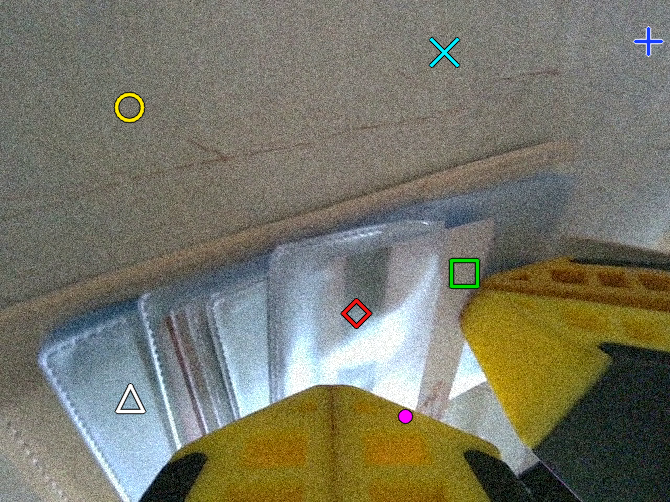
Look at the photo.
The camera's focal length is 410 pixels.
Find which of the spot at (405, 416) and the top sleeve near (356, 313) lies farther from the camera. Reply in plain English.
The top sleeve near (356, 313), it's more distant.
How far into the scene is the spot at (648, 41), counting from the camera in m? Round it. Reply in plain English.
Looks like 0.13 m.
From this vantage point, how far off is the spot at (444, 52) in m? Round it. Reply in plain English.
The depth is 0.09 m.
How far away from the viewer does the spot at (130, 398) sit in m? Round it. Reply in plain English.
0.09 m.
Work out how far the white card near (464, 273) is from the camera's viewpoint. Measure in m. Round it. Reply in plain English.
Looks like 0.12 m.
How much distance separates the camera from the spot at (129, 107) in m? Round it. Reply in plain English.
It's 0.07 m away.
